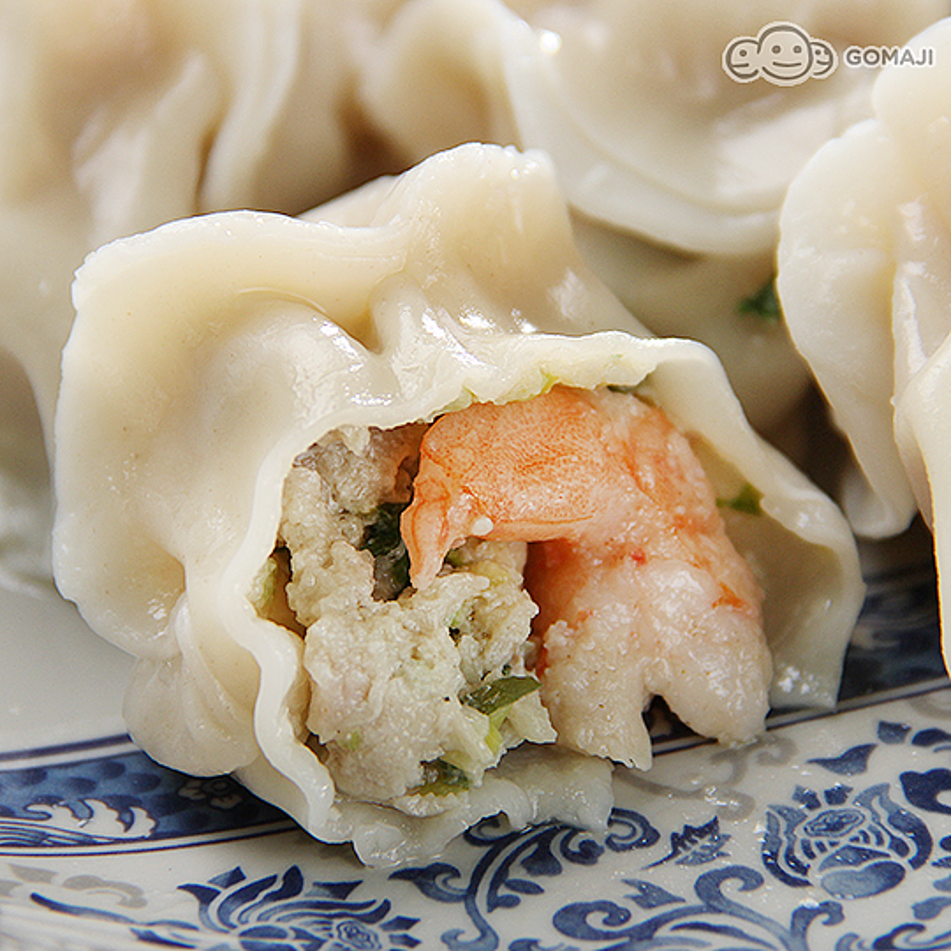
| estimated width of the whole dumpling seen at (x=321, y=441) | 4.1 centimeters. |
| the dumpling filling seen at (x=511, y=594) grasp width | 2.0 centimeters. |
| the dumpling filling seen at (x=511, y=594) z-depth | 11.4 centimeters. |
| grip width for the minced pork filling seen at (x=393, y=633) | 1.3 centimeters. |
| width of the shrimp seen at (x=603, y=562) in scene | 1.4 centimeters. |
